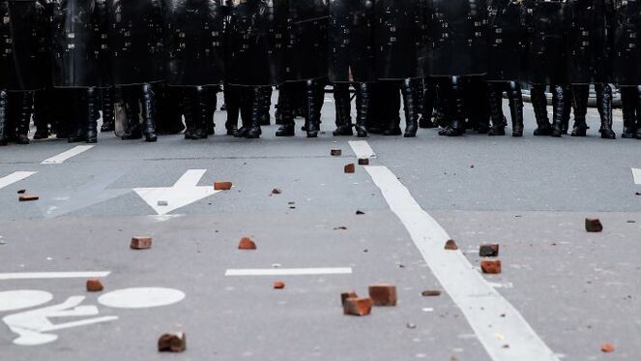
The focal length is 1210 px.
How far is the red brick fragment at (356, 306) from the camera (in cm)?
464.5
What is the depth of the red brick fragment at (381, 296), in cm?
481.2
